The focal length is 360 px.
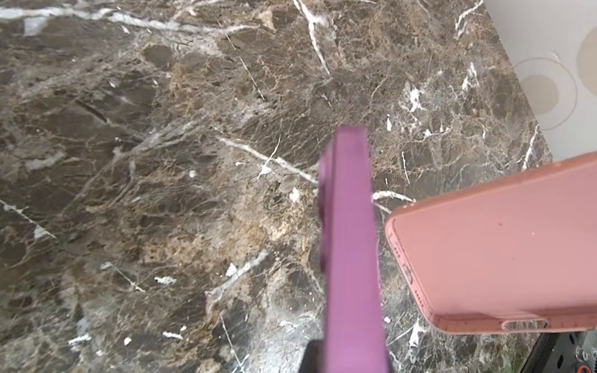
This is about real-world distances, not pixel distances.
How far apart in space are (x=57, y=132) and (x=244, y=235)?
0.357ft

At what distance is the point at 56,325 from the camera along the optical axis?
0.609 ft

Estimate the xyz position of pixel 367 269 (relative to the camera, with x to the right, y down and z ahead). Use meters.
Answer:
(0.012, 0.013, 0.063)

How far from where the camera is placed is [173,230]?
0.701 feet

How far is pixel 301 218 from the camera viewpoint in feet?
0.821

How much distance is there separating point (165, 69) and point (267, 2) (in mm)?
96

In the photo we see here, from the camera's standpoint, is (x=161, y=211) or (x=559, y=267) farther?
(x=161, y=211)

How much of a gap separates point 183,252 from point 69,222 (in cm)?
5.5

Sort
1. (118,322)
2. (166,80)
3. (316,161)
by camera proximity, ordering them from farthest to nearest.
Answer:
(316,161) → (166,80) → (118,322)

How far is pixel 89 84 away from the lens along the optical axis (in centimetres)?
20.7

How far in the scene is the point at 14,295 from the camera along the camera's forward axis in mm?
181

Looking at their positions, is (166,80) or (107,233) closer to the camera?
(107,233)

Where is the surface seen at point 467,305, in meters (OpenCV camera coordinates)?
(0.092, 0.060, 0.189)

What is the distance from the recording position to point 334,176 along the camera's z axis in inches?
3.03

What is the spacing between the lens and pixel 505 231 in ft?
0.509

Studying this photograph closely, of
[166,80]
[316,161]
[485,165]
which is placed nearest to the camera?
[166,80]

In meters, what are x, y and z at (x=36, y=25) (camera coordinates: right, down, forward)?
(-0.135, -0.079, 0.201)

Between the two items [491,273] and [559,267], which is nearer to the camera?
[559,267]

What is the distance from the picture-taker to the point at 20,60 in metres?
0.195

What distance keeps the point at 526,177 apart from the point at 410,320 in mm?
174

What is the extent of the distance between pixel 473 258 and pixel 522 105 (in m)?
0.342

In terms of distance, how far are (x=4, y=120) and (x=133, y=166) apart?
5.8 centimetres

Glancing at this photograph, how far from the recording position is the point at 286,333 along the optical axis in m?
0.233
